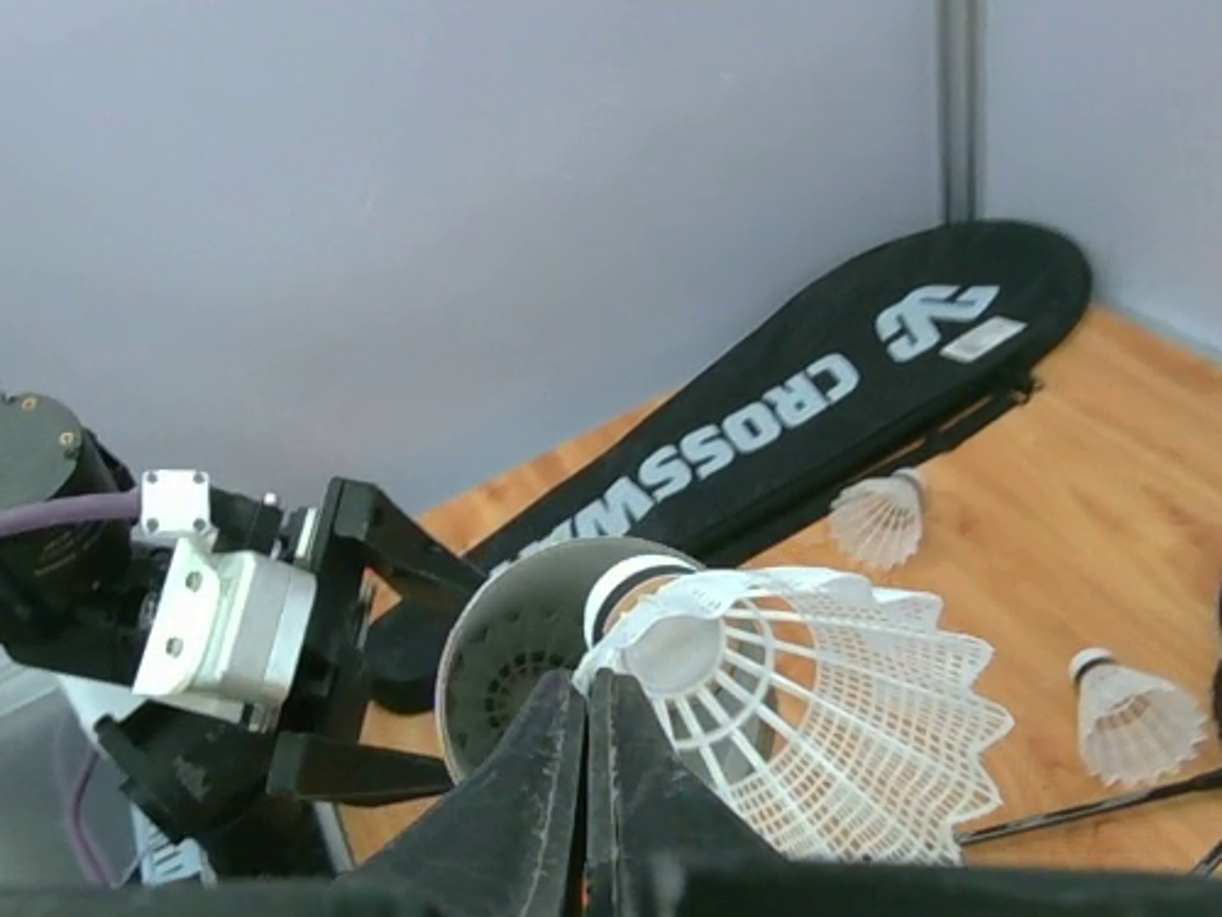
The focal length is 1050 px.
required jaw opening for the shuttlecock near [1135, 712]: 6.1 cm
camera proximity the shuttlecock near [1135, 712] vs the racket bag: the shuttlecock
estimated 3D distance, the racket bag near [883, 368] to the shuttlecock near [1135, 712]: 39.7 cm
